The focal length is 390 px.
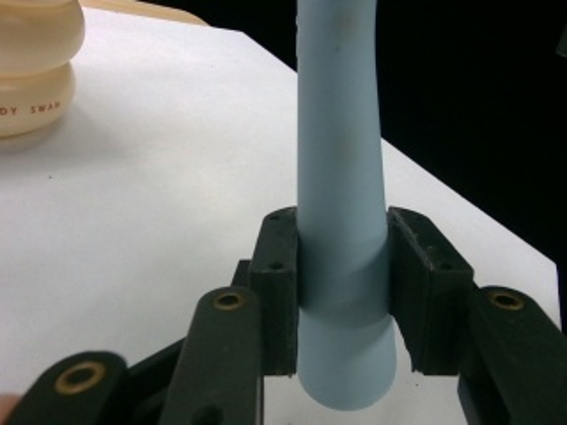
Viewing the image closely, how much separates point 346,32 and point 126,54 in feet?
0.977

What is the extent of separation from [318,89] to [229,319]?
5.5cm

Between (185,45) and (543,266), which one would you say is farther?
(185,45)

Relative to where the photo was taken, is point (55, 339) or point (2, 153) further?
point (2, 153)

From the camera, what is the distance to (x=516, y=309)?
0.064m

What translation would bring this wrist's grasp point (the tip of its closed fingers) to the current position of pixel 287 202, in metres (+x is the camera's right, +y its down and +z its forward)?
(-0.014, -0.014, 0.162)

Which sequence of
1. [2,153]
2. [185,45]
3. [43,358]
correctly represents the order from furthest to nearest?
1. [185,45]
2. [2,153]
3. [43,358]

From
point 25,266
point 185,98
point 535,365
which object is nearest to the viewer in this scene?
point 535,365

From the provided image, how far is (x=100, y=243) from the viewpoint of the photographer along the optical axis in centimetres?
18.0

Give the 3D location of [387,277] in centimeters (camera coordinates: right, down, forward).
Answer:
(2.6, 1.6, 9.4)

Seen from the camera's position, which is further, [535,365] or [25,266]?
[25,266]

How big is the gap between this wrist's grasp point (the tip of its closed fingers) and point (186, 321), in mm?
91

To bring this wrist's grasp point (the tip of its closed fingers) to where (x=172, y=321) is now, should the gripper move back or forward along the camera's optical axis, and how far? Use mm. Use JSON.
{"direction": "forward", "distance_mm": 54}

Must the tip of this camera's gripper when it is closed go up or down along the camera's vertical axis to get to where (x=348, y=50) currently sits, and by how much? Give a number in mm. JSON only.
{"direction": "up", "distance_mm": 45}

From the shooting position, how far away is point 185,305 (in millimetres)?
175

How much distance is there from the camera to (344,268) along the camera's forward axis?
0.090 m

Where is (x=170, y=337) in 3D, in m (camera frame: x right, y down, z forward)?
(-0.046, 0.051, 0.161)

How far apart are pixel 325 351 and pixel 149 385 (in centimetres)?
4.4

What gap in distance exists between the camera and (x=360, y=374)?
9.4cm

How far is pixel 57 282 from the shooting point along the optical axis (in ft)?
0.515

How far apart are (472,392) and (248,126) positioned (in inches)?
11.54

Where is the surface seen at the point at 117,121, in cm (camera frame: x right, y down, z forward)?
(-10.6, -5.9, 25.4)

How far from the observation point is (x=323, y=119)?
0.090 metres

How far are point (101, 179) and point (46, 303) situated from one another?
7.9 cm

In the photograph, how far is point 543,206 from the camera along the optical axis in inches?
27.38

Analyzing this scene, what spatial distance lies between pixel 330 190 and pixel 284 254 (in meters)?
0.019

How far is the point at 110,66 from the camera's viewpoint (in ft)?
0.992
